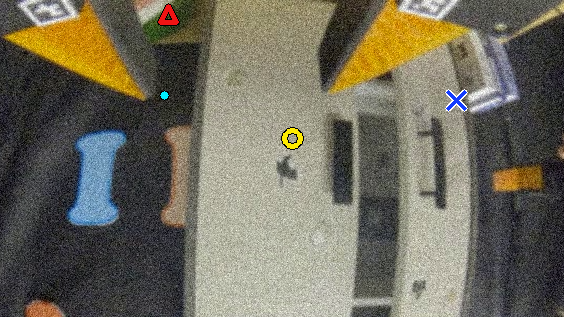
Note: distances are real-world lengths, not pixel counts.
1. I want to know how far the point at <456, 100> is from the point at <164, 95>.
My estimate is 77.8 centimeters.
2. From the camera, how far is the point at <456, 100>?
It's roughly 60.8 centimeters from the lens.
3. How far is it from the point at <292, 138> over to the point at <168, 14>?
I'd say 51.8 centimeters.
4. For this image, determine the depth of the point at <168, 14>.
Roughly 74.1 centimeters.
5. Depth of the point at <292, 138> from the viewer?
It's about 53.3 centimeters away.
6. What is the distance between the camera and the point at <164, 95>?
It's 95.9 centimeters away.
